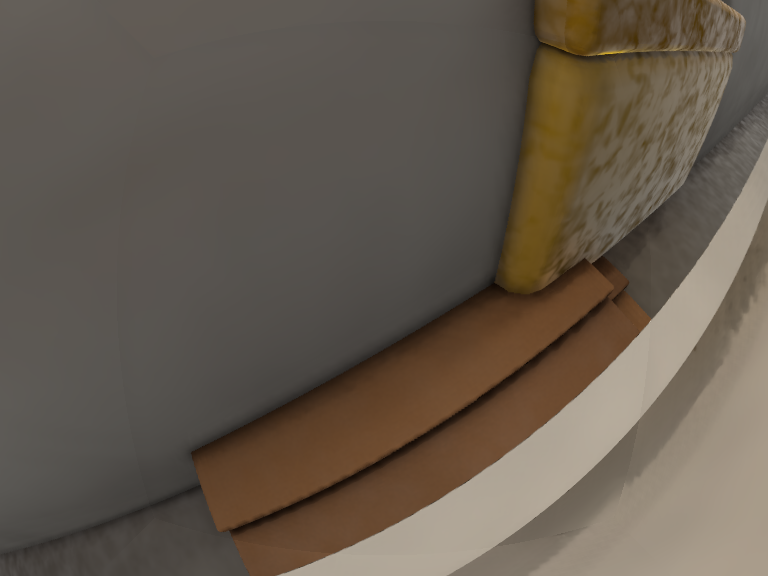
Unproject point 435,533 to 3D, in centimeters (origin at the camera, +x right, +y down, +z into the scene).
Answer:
(2.7, 12.8, 14.4)

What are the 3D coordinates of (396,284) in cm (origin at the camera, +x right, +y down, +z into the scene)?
(1.3, -0.4, 34.5)

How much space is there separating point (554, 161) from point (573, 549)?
0.309 m

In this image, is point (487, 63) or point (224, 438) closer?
point (487, 63)

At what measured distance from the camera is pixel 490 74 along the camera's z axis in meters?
0.210

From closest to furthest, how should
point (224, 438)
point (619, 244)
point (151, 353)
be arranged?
point (151, 353) → point (224, 438) → point (619, 244)

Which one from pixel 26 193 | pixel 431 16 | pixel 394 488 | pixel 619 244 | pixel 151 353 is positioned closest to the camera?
pixel 26 193

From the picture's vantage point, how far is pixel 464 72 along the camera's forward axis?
0.655ft

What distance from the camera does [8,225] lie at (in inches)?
4.06

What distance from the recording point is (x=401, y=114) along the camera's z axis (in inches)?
8.04

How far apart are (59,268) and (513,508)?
0.297 metres

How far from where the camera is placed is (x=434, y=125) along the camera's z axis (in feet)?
0.734

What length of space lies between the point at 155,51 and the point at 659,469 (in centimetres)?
36.1

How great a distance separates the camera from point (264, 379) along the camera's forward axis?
1.133ft

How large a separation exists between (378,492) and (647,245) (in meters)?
0.785

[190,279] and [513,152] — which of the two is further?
[513,152]

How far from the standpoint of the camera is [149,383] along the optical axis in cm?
25.3

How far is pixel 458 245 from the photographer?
0.353 meters

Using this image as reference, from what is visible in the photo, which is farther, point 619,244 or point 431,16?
point 619,244

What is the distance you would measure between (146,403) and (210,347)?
0.107m

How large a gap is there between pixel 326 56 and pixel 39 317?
252mm

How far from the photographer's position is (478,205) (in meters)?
0.320

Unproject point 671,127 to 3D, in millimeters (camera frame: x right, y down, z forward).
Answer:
(422, -236, 333)
